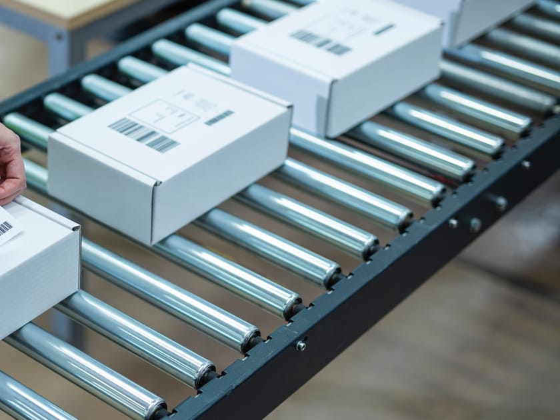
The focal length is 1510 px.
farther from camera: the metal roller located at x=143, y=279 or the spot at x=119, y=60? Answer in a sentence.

Of the metal roller located at x=143, y=279 and the spot at x=119, y=60, the more remote from the camera is the spot at x=119, y=60.

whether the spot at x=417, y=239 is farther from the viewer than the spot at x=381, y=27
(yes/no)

No

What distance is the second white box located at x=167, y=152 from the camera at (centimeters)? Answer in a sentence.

From the viewpoint of this photo, the second white box located at x=167, y=152 is 164 centimetres away.

